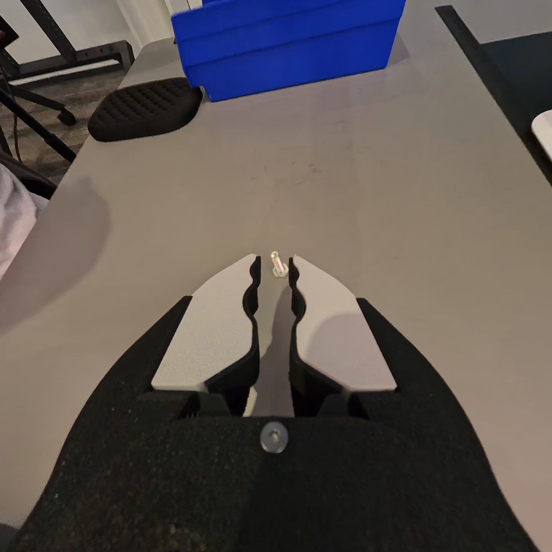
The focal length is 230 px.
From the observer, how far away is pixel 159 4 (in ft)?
6.037

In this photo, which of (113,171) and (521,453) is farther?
(113,171)

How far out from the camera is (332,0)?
0.860 feet

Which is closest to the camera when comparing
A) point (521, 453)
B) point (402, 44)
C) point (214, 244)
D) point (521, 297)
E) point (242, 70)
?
point (521, 453)

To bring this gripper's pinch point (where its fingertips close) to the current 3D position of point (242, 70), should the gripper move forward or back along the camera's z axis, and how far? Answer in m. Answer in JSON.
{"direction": "forward", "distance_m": 0.182}

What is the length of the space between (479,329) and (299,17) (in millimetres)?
381

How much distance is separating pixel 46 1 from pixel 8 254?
3250 millimetres

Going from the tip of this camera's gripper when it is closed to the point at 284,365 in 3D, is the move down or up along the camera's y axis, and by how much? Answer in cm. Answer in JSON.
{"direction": "down", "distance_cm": 7.9}

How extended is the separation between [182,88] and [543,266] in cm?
49.7

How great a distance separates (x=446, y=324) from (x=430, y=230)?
0.086m

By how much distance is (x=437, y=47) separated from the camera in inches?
13.04

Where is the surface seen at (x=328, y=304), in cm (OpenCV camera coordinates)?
(2.1, 1.1, 9.0)

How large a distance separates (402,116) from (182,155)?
0.286 m

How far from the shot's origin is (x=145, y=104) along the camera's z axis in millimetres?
367

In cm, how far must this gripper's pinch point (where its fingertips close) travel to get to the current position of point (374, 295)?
9.9

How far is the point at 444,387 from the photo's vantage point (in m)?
0.062

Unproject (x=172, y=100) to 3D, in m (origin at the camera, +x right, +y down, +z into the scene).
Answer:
(-0.161, -0.272, 0.359)

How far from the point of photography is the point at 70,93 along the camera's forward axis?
2345 mm

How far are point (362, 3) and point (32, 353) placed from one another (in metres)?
0.511

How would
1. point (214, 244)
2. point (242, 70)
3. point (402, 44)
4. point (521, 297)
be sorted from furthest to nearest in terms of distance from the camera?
point (402, 44) > point (242, 70) > point (214, 244) > point (521, 297)

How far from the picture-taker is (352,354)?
0.232ft

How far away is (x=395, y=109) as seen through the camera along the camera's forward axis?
0.288 m

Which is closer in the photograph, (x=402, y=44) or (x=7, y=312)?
(x=7, y=312)

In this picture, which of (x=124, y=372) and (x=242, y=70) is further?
(x=242, y=70)

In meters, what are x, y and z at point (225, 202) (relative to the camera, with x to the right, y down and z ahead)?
(-0.058, -0.085, 0.267)

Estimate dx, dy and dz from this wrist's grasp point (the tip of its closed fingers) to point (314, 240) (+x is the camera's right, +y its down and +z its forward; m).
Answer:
(0.038, -0.024, 0.081)

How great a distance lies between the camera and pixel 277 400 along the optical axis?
16.9cm
